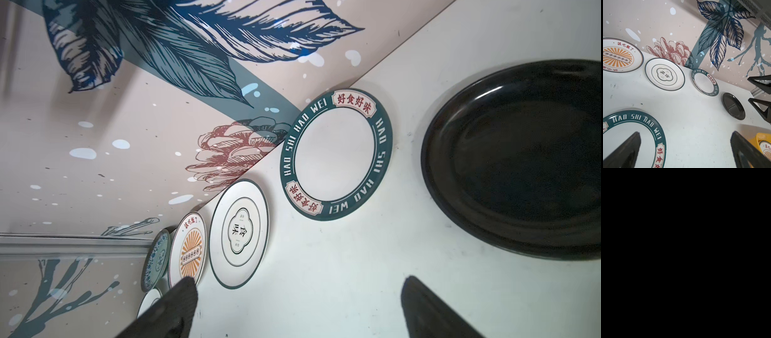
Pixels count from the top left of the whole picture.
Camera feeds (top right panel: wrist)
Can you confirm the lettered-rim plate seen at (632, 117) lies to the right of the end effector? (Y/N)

N

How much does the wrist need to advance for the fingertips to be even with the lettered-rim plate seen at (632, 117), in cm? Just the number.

13.0

